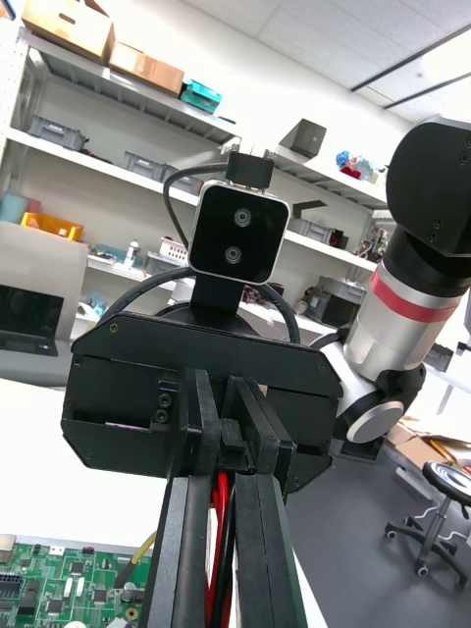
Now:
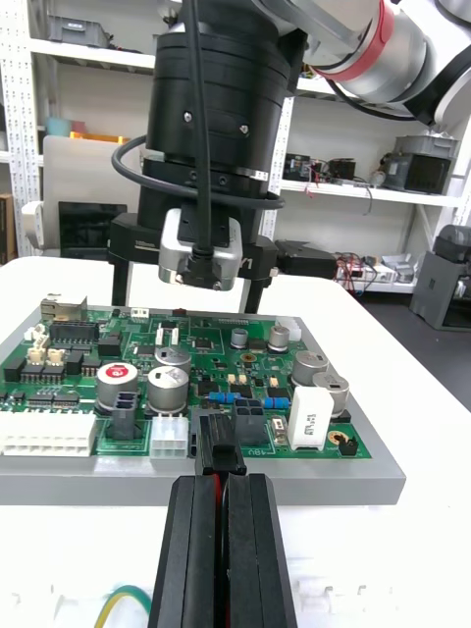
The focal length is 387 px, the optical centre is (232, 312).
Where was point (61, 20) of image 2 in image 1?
[44, 120]
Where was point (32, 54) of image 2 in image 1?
[7, 140]
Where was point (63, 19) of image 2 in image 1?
[46, 120]
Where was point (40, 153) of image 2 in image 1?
out of view
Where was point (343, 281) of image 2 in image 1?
hidden
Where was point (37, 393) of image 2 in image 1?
out of view
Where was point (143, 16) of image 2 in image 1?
[121, 131]
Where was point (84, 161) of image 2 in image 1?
[32, 250]
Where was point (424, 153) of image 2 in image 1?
[340, 296]
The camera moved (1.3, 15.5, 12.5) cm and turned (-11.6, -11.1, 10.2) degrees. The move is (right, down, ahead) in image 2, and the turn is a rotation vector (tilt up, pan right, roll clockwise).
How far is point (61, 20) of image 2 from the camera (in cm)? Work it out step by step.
Match in image 1: (44, 120)
Lens distortion: too large to triangulate
Depth by eye ≈ 185.2 cm
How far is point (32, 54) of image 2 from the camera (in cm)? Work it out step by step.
Match in image 1: (7, 140)
Lens distortion: too large to triangulate
Depth by eye ≈ 193.9 cm
